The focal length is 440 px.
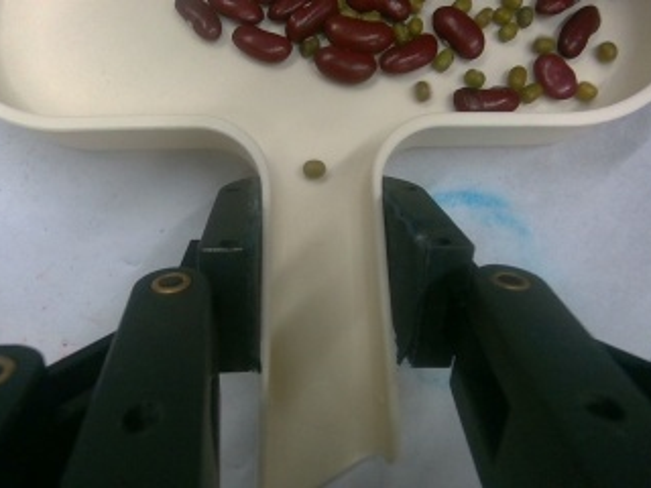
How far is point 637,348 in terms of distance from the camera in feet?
0.367

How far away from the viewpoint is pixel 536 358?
4.9cm

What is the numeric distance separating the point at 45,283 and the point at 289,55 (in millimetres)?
83

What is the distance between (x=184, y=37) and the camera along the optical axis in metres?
0.104

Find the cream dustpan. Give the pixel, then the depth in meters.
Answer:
[68,92], 0.099 meters

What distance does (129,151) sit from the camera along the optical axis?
0.112 meters

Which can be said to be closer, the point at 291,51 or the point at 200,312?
the point at 200,312

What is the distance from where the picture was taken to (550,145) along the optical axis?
0.119 m

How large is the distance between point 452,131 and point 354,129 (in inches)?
0.90

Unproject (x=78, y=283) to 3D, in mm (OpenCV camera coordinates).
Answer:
(-62, 10, 106)

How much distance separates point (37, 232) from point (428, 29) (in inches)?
4.48

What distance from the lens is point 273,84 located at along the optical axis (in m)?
0.105

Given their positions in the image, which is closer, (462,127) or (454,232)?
(454,232)

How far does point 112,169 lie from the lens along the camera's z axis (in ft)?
0.365

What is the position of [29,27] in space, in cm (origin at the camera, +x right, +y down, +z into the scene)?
(-7.2, -5.2, 10.1)

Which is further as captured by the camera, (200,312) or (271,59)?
(271,59)

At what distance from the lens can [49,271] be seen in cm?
10.6

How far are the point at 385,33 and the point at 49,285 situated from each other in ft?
0.337
